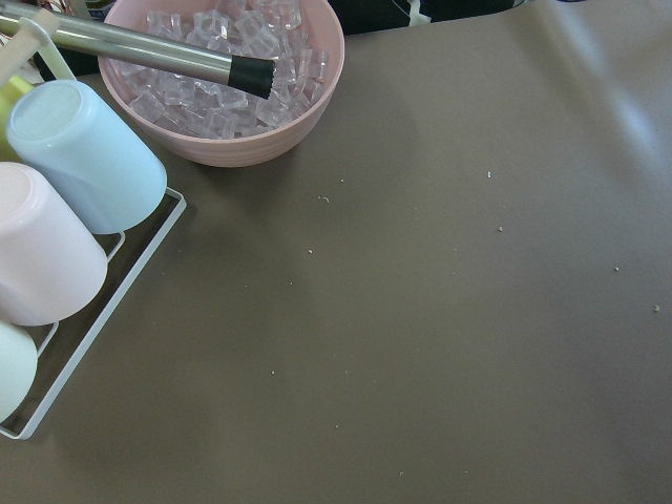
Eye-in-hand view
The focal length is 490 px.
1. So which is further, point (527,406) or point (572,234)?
Point (572,234), I'd say.
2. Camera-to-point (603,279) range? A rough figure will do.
It's roughly 45 centimetres from the lens.
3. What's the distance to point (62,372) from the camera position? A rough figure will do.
Roughly 37 centimetres.
